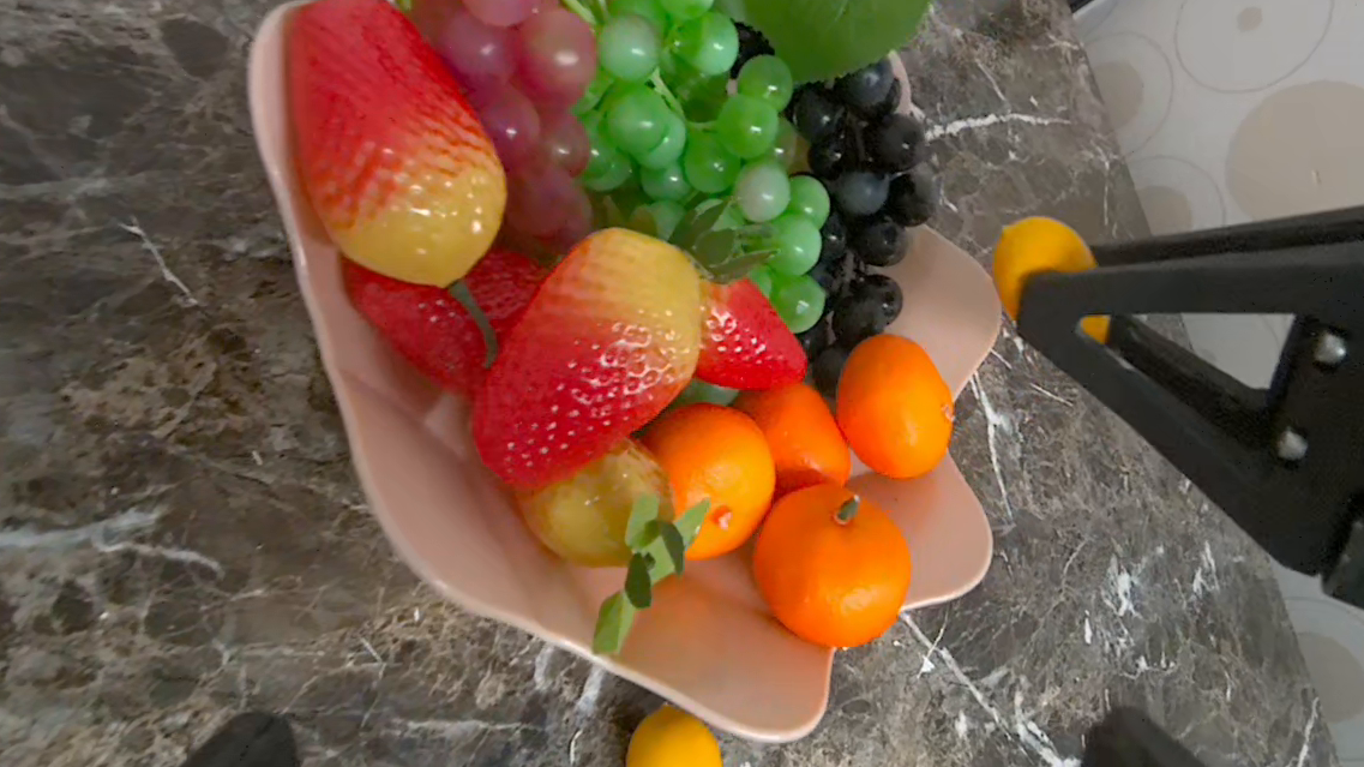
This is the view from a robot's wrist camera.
To blur out the strawberry @ (395, 154) for privacy, which half of the image should I blur, right or left?
=> left
Sliding the camera sideways to get the strawberry @ (395, 154) out of the shot quickest, which way should it move, left or right?
=> right
